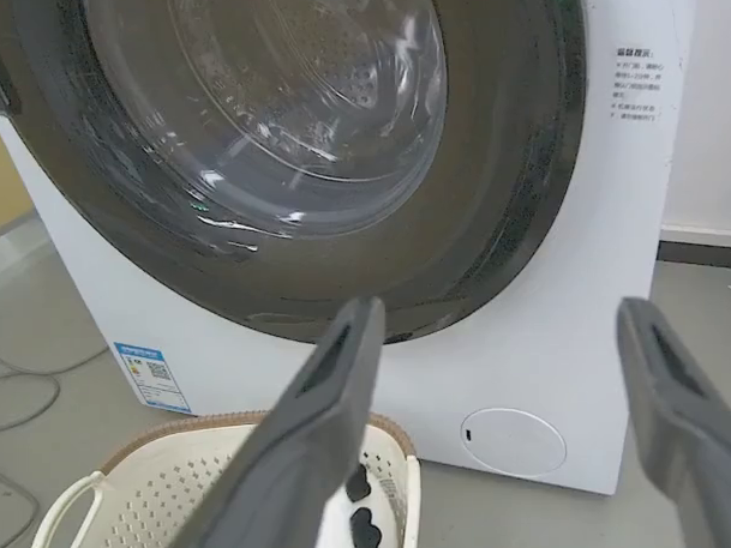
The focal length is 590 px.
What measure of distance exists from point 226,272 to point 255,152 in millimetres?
114

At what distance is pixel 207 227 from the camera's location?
0.573 metres

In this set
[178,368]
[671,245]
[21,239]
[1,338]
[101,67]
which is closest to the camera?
[101,67]

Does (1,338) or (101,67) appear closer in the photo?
(101,67)

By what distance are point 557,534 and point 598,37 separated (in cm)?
50.8

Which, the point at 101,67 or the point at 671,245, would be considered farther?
the point at 671,245

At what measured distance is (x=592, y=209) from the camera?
1.368 feet

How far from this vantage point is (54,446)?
86.3 centimetres

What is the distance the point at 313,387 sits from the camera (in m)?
0.096

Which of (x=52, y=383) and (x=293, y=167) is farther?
(x=52, y=383)

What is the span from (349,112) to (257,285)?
178 millimetres

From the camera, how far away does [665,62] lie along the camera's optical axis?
0.339m

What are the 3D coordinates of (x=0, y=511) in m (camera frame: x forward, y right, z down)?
(0.788, -0.432, 0.286)

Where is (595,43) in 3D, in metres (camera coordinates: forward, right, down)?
(0.352, 0.144, -0.147)

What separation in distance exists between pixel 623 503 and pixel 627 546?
0.053 metres

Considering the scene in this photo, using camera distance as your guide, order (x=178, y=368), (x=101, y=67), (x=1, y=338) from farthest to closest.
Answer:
(x=1, y=338), (x=178, y=368), (x=101, y=67)

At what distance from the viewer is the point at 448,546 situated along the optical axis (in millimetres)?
626

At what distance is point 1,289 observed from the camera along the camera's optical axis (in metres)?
1.244

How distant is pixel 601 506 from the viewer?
62.0 cm

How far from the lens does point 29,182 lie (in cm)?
65.7

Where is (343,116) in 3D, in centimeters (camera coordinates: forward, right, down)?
(51.5, -1.7, -13.4)

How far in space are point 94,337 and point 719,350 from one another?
988 millimetres

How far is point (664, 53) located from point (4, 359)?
1073mm
